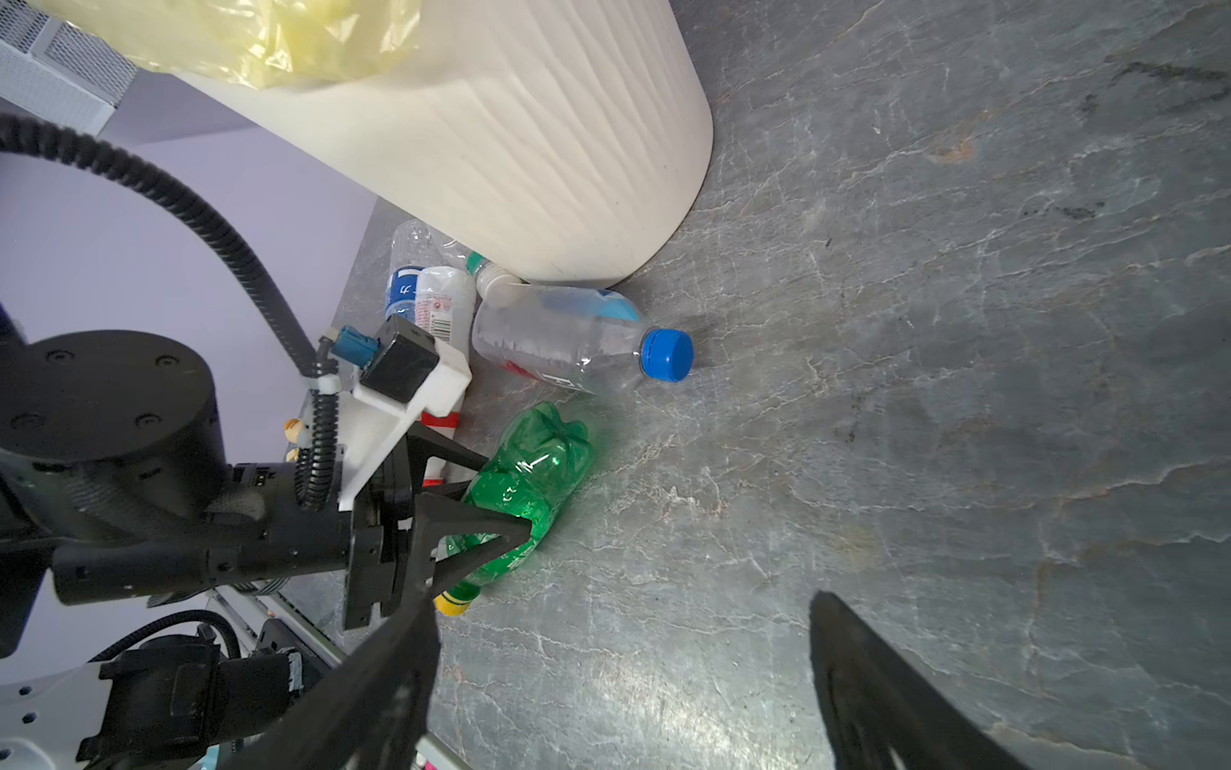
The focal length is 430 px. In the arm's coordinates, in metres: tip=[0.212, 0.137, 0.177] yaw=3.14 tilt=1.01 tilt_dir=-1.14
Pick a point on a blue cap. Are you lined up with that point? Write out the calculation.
Blue cap: pixel (669, 346)
Going straight down, the gripper lands at: (797, 589)
Gap right in the picture ≈ -0.042 m
Gap up in the picture ≈ 0.124 m
Picture right, in the arm's axes = (cos(yaw), sin(yaw)) = (cos(3.14), sin(3.14)) = (-1.000, 0.002)
Picture up, in the arm's axes = (-sin(yaw), cos(yaw)) = (-0.002, -1.000)
Move = gap right × picture right + gap up × picture up = -0.042 × (-1.000, 0.002) + 0.124 × (-0.002, -1.000) = (0.042, -0.124) m
Goal = tip + move = (0.212, 0.137) + (0.042, -0.124) = (0.254, 0.013) m
Length of the move = √(0.042² + (-0.124)²) = 0.131 m
Lined up (within 0.02 m)? 0.131 ≥ 0.02, so no
